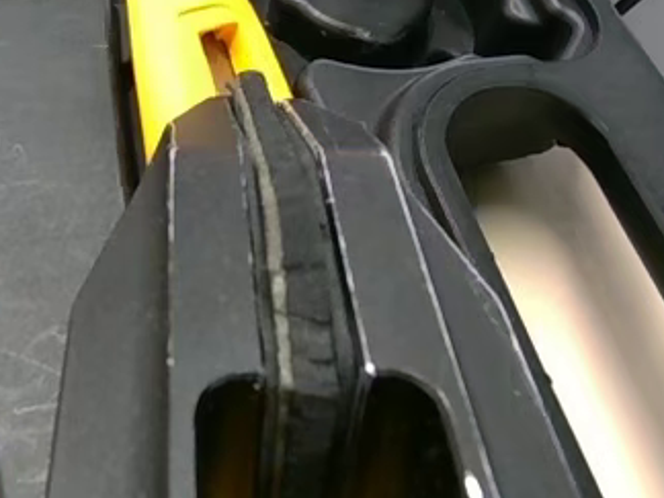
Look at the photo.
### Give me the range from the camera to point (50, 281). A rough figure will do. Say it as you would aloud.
one hundred fifteen millimetres

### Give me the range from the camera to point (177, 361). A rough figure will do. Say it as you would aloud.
fifty-seven millimetres

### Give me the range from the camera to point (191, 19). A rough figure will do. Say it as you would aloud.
one hundred twenty-three millimetres

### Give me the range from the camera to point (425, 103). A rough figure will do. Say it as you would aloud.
one hundred forty-two millimetres

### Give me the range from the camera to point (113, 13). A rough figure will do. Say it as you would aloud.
one hundred forty-nine millimetres

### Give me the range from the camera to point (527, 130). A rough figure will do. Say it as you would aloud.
one hundred fifty-six millimetres

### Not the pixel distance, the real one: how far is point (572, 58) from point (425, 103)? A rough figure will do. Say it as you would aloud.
thirty-four millimetres

